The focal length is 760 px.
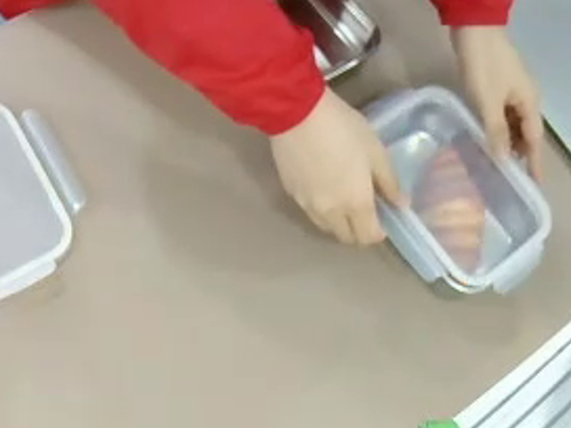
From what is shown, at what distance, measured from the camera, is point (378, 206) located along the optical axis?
2.363ft

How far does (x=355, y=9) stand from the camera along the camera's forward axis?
80.0 centimetres

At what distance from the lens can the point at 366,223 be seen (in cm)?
65.4

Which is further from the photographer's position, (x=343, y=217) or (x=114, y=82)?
(x=114, y=82)

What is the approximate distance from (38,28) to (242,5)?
30.8 centimetres

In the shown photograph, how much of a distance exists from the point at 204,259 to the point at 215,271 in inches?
0.62

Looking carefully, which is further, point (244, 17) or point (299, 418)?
point (299, 418)

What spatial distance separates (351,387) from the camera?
2.279ft

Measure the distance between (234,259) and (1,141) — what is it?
0.258 metres

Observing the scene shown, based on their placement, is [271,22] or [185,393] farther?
[185,393]

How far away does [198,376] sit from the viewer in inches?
26.42

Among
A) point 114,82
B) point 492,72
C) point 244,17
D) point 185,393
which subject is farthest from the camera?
point 114,82

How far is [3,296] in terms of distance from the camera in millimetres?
659

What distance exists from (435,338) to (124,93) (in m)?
0.398

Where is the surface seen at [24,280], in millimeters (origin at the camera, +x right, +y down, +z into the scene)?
(-237, 60, 664)

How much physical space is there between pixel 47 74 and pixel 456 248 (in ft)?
1.481

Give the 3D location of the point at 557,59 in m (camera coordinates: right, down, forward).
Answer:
(0.338, -0.190, 0.892)

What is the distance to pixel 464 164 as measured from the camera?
776mm

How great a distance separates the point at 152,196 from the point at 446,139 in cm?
30.9

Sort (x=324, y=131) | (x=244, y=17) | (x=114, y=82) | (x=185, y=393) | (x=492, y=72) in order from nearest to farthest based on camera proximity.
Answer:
(x=244, y=17) → (x=324, y=131) → (x=185, y=393) → (x=492, y=72) → (x=114, y=82)

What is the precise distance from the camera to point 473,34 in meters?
0.708

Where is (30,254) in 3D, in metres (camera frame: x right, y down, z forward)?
(-0.236, 0.037, 0.678)

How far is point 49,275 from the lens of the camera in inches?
26.78
